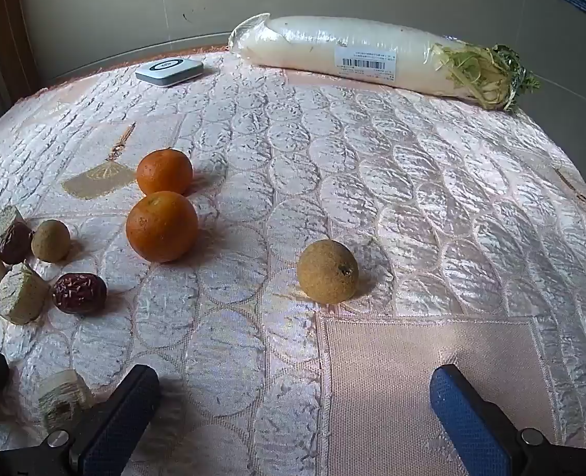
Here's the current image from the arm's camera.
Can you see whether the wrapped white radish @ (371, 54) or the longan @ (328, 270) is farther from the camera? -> The wrapped white radish.
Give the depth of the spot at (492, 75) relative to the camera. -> About 24.5 cm.
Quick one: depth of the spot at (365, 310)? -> About 12.7 cm.
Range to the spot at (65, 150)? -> About 23.6 cm.
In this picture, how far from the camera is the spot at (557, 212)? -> About 16.8 cm.
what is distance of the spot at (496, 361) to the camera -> About 10.7 cm.
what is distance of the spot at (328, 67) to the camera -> About 29.9 cm.
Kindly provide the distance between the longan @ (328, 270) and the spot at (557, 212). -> About 18.3 cm.
